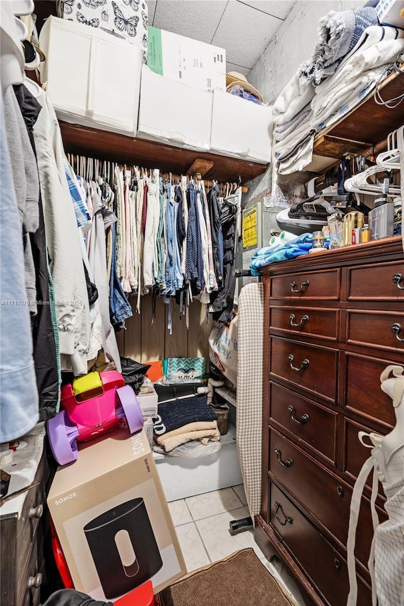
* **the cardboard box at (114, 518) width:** 1.3 feet
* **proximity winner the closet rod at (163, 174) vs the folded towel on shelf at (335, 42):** The folded towel on shelf
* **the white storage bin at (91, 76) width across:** 1.4 feet
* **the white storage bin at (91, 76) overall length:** 2.0 feet
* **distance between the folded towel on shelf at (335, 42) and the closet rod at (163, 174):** 3.1 feet
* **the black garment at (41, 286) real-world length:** 3.0 feet
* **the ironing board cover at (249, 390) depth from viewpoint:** 4.5 feet
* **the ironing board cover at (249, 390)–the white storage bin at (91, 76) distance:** 5.0 feet
